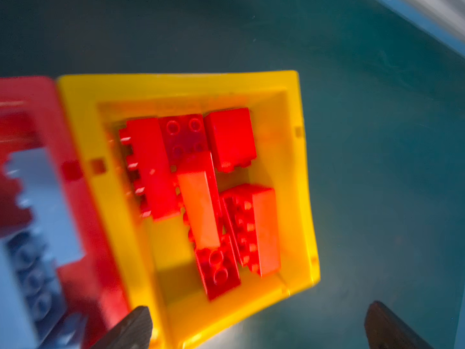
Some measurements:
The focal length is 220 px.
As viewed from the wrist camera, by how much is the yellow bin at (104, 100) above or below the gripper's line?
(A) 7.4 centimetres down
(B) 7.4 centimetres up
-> (B) 7.4 centimetres up
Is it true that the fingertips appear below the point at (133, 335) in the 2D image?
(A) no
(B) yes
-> (A) no
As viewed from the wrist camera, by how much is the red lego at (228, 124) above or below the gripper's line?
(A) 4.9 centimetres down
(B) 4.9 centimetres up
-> (B) 4.9 centimetres up
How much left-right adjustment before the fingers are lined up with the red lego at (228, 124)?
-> 2.0 centimetres left
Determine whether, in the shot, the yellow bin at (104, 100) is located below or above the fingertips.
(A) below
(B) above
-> (B) above
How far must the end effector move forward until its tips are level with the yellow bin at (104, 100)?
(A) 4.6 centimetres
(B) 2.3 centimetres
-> (A) 4.6 centimetres
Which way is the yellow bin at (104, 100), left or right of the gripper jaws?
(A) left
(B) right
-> (A) left
